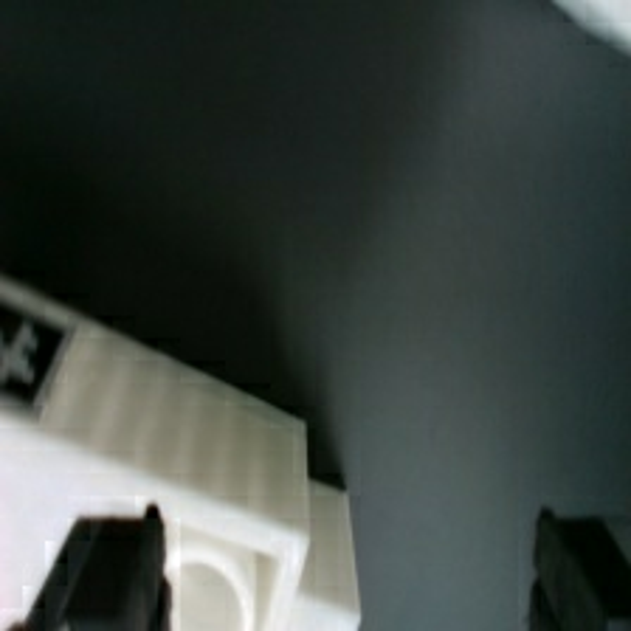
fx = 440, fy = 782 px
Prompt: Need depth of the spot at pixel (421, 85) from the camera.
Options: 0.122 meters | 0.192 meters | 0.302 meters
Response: 0.122 meters

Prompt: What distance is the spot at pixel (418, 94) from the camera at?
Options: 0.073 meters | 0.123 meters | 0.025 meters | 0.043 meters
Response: 0.123 meters

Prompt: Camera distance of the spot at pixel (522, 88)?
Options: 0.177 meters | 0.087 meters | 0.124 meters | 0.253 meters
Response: 0.124 meters

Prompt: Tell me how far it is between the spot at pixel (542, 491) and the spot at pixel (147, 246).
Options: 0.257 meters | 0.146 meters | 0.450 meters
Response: 0.146 meters

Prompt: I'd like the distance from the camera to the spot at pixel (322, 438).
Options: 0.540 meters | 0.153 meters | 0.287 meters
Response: 0.153 meters

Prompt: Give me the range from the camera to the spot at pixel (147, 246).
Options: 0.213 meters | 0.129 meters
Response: 0.129 meters

